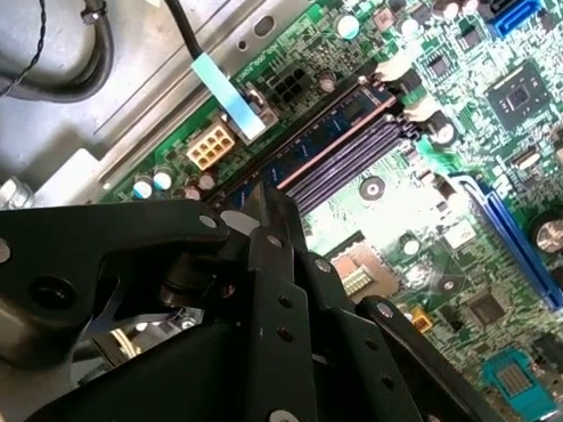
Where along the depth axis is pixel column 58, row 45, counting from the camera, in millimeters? roughly 184mm
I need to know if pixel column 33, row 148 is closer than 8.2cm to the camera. nope
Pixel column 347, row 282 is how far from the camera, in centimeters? roughly 23.7cm
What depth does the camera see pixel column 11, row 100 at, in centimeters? roughly 19.0cm
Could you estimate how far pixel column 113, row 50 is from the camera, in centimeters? roughly 17.9cm
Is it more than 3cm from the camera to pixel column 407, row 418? yep
